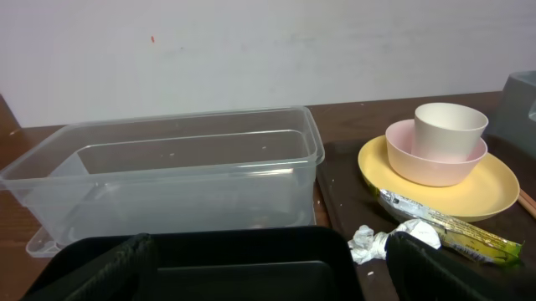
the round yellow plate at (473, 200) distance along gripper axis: 192 millimetres.
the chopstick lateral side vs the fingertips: Right.
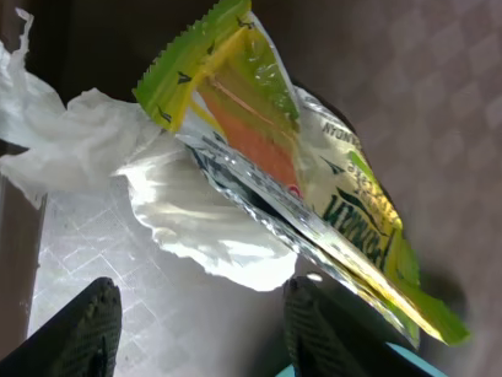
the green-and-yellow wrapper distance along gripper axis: 28 millimetres.
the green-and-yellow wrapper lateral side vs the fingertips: Right.
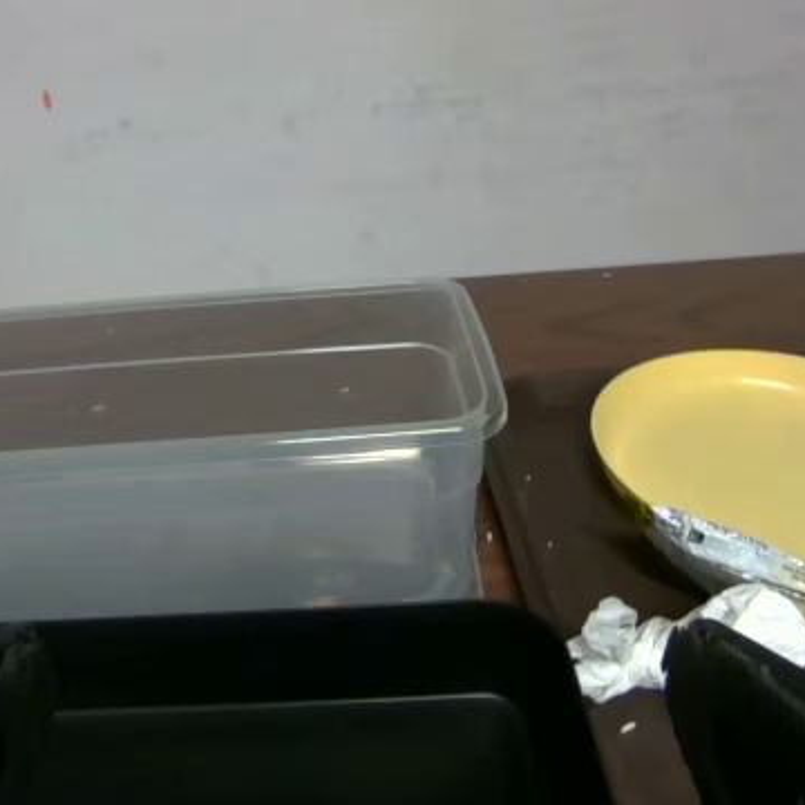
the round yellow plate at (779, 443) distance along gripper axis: 262 millimetres.
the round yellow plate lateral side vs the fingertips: Right.
